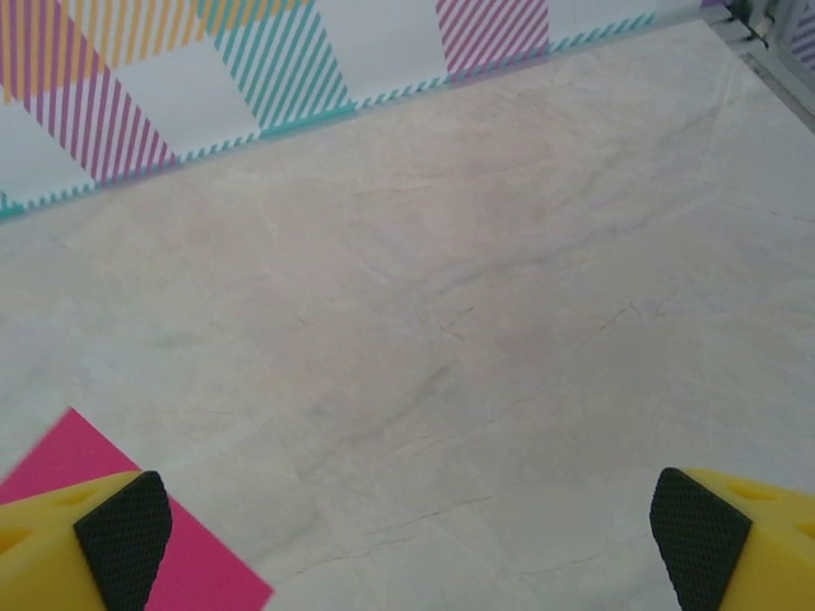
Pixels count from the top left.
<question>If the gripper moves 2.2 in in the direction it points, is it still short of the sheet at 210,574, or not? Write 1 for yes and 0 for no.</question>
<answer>1</answer>
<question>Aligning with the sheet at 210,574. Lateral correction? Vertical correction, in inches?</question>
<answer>The offset is 3.7 in to the left and 5.8 in down.</answer>
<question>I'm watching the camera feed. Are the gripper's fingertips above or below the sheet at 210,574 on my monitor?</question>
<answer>In the picture, the gripper's fingertips are above the sheet at 210,574.</answer>
